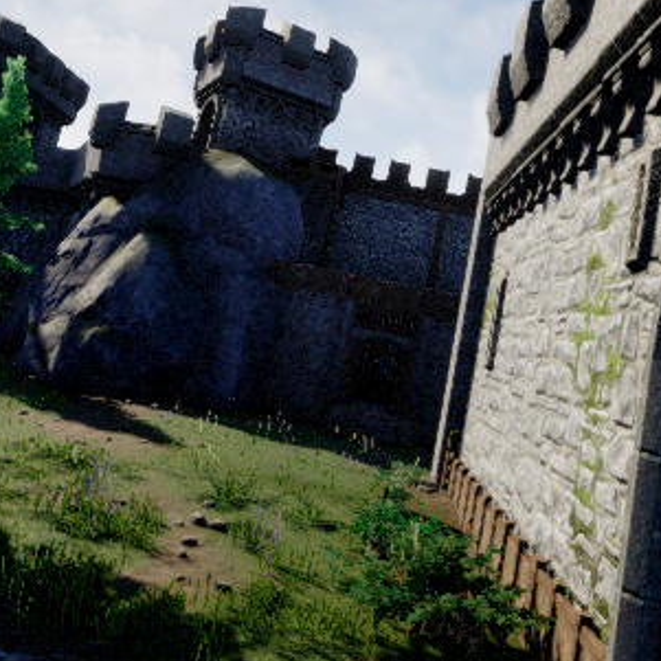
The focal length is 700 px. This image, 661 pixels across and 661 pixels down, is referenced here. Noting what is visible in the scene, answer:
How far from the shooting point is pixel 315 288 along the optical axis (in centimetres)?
2801

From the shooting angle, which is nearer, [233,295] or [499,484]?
[499,484]

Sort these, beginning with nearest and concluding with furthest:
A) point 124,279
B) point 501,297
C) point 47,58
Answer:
1. point 501,297
2. point 124,279
3. point 47,58

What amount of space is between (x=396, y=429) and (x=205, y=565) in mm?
15354

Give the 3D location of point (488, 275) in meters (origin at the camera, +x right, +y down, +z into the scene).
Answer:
(4.50, -1.68, 19.80)

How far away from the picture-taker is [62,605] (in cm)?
823

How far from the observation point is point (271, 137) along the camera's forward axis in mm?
32641

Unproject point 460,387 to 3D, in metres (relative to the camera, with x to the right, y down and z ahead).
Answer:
(3.62, 1.43, 19.91)

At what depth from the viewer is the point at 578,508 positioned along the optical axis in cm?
959

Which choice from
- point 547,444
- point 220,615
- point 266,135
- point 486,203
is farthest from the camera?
point 266,135

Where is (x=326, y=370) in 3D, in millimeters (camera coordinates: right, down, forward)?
(-138, 1321, 28067)

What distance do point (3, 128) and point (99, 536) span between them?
21.5 meters

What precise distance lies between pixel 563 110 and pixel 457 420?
1011cm

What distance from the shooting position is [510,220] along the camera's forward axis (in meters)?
17.2

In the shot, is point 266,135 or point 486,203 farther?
point 266,135

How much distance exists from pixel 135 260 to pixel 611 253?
2003 cm

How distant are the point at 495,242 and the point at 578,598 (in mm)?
12077

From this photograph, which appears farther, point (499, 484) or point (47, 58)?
point (47, 58)

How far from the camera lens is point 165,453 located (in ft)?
58.0

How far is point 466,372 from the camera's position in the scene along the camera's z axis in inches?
784

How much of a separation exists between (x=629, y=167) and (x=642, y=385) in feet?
11.7

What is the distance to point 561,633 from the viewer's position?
9.17 metres

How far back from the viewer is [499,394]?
1579 centimetres
